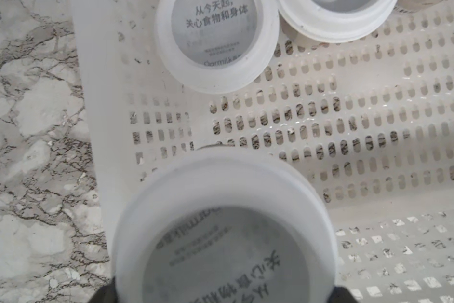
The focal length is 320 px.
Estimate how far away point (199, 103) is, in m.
0.256
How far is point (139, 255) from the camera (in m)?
0.086
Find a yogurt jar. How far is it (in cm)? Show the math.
Position in the image: (216, 26)
Opposite edges: (155, 25), (278, 25)
Size in pixels = 278 − 155 = 123 px
True size ≈ 6.8 cm
Distance = focal length × true size ÷ size in pixels = 320 × 6.8 ÷ 123 = 17.7 cm
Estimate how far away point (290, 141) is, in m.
0.256
